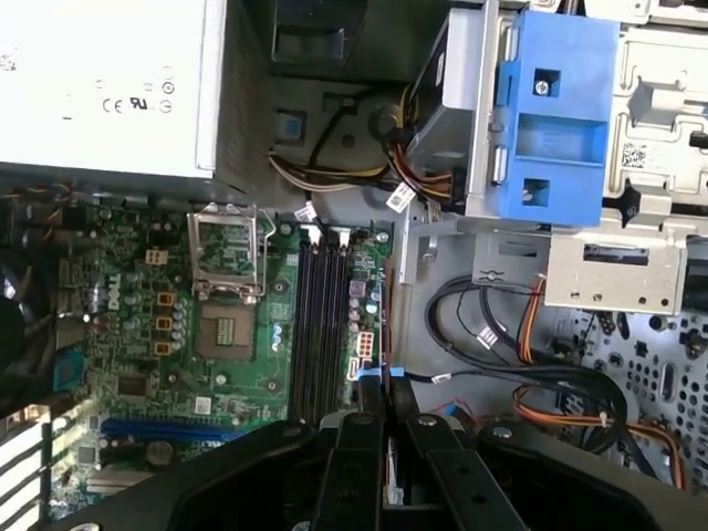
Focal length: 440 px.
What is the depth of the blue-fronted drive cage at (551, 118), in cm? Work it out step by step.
True size ≈ 4.6 cm
Endpoints: (494, 112), (608, 124)
Size in pixels = √((608 − 494)² + (124 − 112)²) = 115 px
Depth = focal length × true size / size in pixels = 440 × 4.6 / 115 = 17.6 cm
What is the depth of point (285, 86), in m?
0.327
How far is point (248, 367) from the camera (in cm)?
33.0
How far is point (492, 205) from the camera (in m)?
0.182
